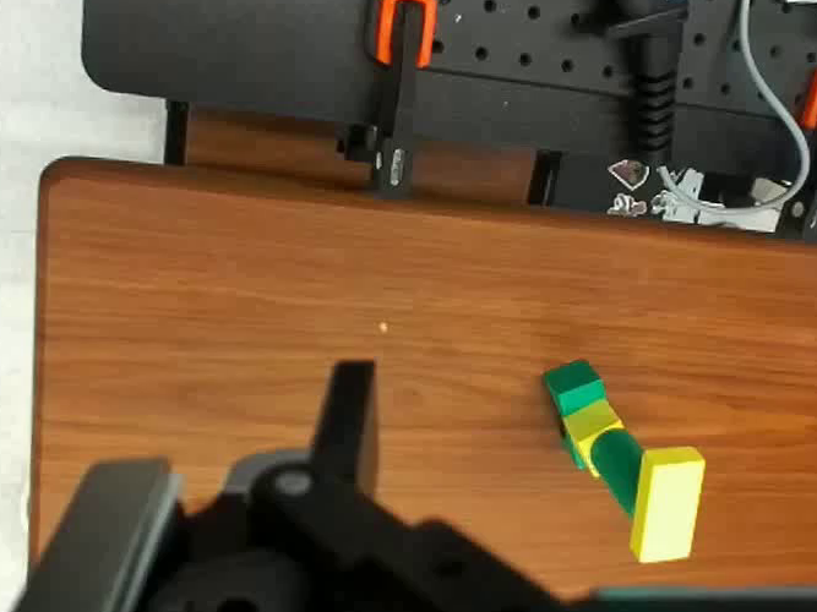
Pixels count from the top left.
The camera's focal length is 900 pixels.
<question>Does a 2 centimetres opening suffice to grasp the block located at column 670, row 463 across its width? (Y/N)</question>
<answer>N</answer>
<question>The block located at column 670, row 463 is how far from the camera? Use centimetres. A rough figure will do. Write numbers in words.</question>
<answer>forty-six centimetres</answer>
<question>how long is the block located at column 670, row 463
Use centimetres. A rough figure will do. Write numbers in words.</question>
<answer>six centimetres</answer>
